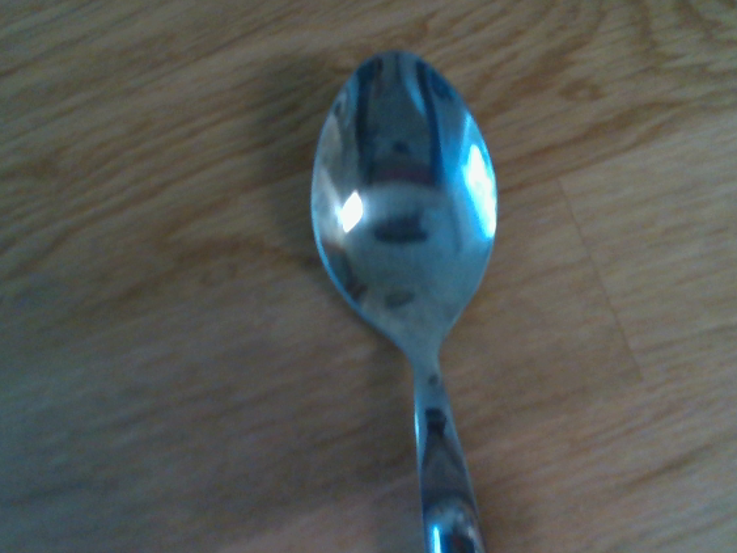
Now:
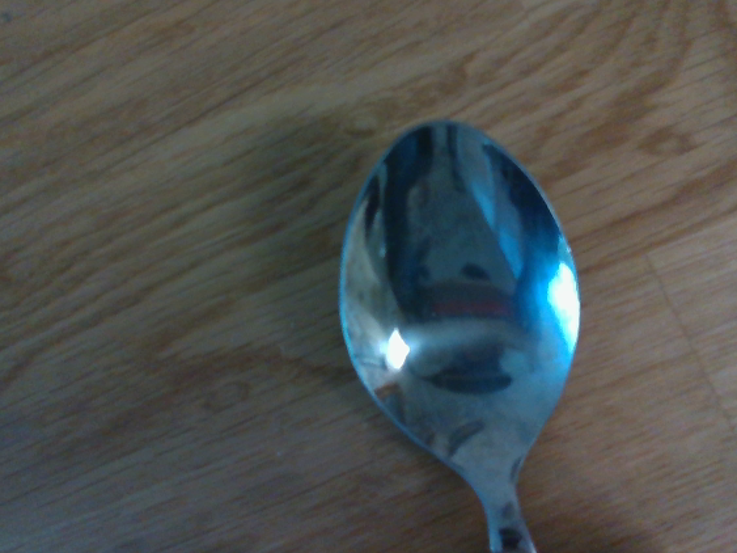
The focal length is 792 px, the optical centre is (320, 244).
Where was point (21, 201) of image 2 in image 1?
[69, 110]
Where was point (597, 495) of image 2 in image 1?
[504, 365]
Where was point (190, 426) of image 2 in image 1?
[189, 292]
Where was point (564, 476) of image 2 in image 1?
[479, 349]
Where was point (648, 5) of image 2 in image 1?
out of view
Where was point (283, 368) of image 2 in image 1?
[265, 253]
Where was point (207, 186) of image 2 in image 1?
[215, 107]
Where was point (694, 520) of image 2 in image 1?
[580, 390]
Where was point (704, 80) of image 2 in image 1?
[620, 45]
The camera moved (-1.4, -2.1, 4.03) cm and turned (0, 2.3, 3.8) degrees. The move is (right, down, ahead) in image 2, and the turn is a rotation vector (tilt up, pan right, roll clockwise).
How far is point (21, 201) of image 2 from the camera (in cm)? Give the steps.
In image 1: (69, 110)
Lens distortion: small
Without the rotation = (69, 110) rotated by (0, -2.3, -3.8) degrees = (25, 126)
Disparity in y = 126 - 201 = -75 px
Pixels from centre = 126 - 244 = -118 px
Depth = (focal length · move down - pixels from centre · move ahead) / disparity = (792 · (-2.1) - (-118) · 4.03) / (-75) = (-1663.2 - (-475.54)) / (-75) = -1187.66 / (-75) = 15.8 cm
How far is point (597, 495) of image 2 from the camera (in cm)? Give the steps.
In image 1: (504, 365)
Lens distortion: small
Without the rotation = (504, 365) rotated by (0, -2.3, -3.8) degrees = (478, 353)
Disparity in y = 353 - 495 = -142 px
Pixels from centre = 353 - 244 = 109 px
Depth = (focal length · move down - pixels from centre · move ahead) / disparity = (792 · (-2.1) - 109 · 4.03) / (-142) = (-1663.2 - 439.27) / (-142) = -2102.47 / (-142) = 14.8 cm
